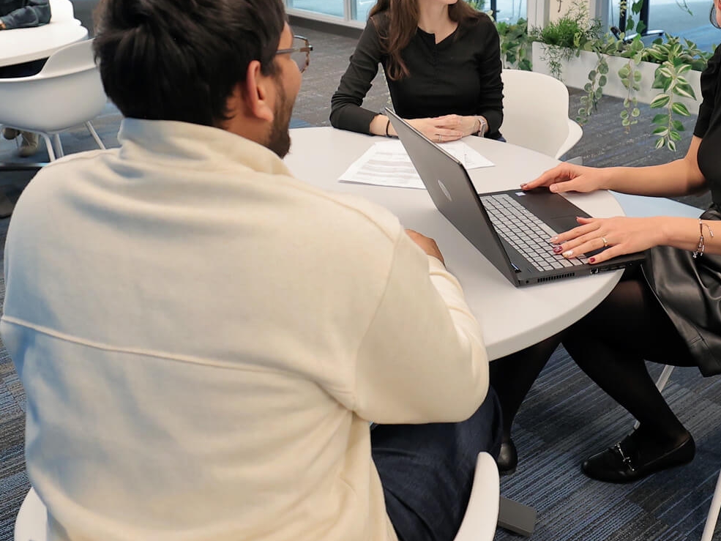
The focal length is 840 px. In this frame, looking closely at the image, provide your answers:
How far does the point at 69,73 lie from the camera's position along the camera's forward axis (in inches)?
133

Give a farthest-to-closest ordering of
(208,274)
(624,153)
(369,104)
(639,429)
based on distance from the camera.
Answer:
(369,104) → (624,153) → (639,429) → (208,274)

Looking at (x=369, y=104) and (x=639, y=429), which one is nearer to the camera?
(x=639, y=429)

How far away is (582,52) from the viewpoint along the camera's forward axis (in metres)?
3.18

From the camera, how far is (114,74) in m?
0.92

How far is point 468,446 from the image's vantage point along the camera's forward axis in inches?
50.9

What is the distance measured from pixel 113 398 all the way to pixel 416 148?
86 cm

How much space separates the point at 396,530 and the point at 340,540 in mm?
207

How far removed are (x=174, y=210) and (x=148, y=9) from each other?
0.23 m

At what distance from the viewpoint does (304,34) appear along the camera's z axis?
766 centimetres

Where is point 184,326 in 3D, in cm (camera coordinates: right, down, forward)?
(-18, 6, 85)

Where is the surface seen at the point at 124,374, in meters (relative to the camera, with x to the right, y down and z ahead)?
(-0.25, 0.11, 0.86)

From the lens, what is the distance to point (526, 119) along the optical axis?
266 cm

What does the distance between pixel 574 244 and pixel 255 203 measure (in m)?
0.77

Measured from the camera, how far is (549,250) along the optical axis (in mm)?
1482

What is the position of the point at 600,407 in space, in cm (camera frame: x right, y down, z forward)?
(66, 38, 241)

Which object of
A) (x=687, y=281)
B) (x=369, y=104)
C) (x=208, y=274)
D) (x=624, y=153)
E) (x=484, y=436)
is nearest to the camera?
(x=208, y=274)

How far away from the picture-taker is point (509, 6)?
6854 millimetres

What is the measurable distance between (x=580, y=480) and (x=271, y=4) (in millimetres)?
1566

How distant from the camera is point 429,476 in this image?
1.22 meters

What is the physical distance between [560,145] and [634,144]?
2162mm

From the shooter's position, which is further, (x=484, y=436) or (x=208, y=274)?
(x=484, y=436)

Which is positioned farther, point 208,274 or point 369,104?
point 369,104
